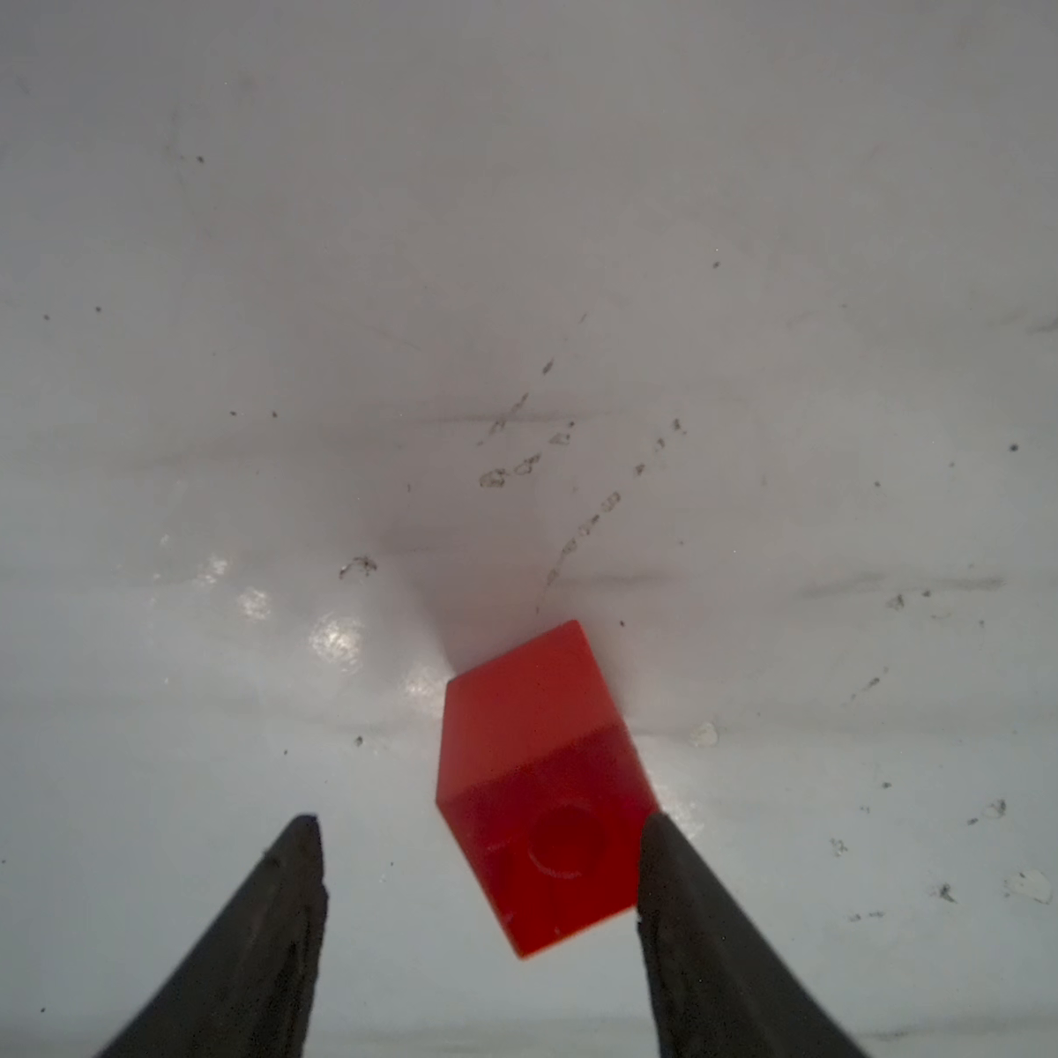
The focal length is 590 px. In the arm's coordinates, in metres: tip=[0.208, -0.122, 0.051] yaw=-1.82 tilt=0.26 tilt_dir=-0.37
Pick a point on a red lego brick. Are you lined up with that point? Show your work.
Red lego brick: pixel (547, 802)
Spot straight below the gripper: (485, 852)
Gap right in the picture ≈ 0.010 m
Gap up in the picture ≈ 0.009 m
Picture right, in the arm's axes = (cos(yaw), sin(yaw)) = (cos(-1.82), sin(-1.82)) = (-0.247, -0.969)
Picture up, in the arm's axes = (-sin(yaw), cos(yaw)) = (0.969, -0.247)
Move = gap right * picture right + gap up * picture up = 0.010 * (-0.247, -0.969) + 0.009 * (0.969, -0.247) = (0.006, -0.012) m
New position = tip + move = (0.208, -0.122) + (0.006, -0.012) = (0.214, -0.134) m
Length of the move = sqrt(0.006^2 + (-0.012)^2) = 0.013 m
Lined up (within 0.02 m)? 0.013 < 0.02, so yes
